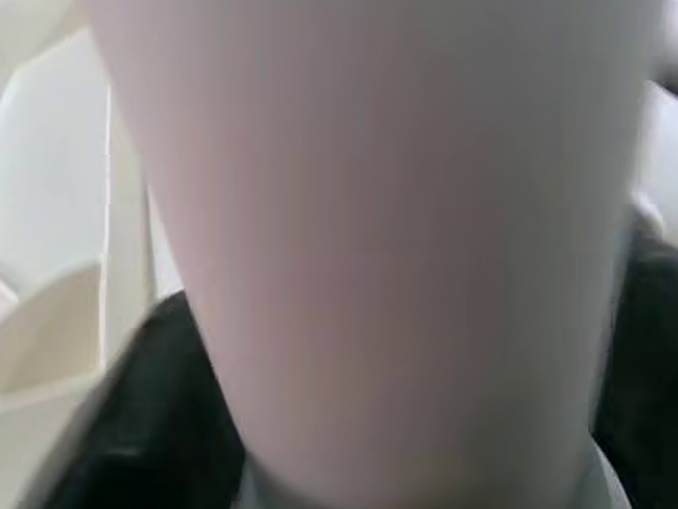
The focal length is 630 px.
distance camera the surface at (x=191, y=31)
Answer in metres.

about 0.045 m

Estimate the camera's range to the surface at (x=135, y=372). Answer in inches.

about 2.6 in

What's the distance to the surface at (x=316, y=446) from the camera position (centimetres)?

about 5.6 cm

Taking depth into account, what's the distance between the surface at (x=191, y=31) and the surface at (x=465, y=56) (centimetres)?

about 2.0 cm

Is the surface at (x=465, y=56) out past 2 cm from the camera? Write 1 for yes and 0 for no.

1

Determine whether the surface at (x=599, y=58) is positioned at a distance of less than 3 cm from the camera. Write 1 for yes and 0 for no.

0

